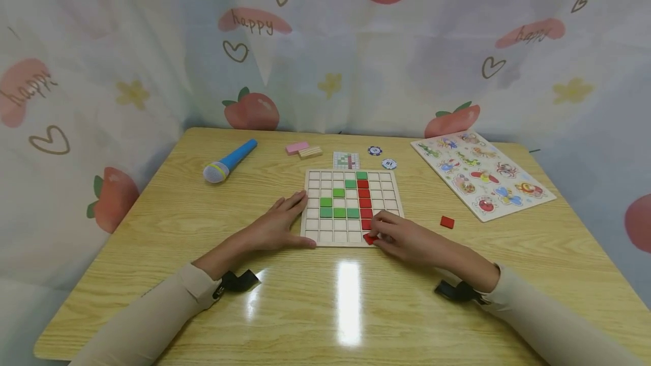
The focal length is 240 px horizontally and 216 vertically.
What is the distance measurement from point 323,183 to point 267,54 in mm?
359

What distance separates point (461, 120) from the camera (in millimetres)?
680

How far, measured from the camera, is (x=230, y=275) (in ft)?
1.348

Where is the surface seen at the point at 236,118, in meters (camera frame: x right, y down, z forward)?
(-0.256, -0.207, 0.691)

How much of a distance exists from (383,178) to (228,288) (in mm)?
418

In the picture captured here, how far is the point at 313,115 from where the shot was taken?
25.58 inches

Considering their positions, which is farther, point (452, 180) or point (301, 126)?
point (301, 126)

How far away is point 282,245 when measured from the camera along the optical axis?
0.427 m

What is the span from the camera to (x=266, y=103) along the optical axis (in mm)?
665

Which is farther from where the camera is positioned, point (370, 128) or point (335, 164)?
point (370, 128)

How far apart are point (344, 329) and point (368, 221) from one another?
22.1 cm

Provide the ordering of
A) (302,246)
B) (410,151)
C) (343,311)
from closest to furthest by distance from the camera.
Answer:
(343,311), (302,246), (410,151)

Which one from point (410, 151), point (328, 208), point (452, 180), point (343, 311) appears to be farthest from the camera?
point (410, 151)

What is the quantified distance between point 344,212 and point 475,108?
1.624 feet

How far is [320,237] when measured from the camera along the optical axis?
1.573 feet

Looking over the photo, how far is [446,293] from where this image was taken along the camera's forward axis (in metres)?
0.404

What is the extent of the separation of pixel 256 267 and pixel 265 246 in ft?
0.225

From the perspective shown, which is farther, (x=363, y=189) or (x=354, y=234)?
(x=363, y=189)

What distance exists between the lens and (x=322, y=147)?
645mm

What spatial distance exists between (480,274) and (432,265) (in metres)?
0.065

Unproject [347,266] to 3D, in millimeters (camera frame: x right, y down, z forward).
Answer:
(44, 174, 440)

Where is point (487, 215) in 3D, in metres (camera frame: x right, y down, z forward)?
(0.361, 0.083, 0.523)

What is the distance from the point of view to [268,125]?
733 mm
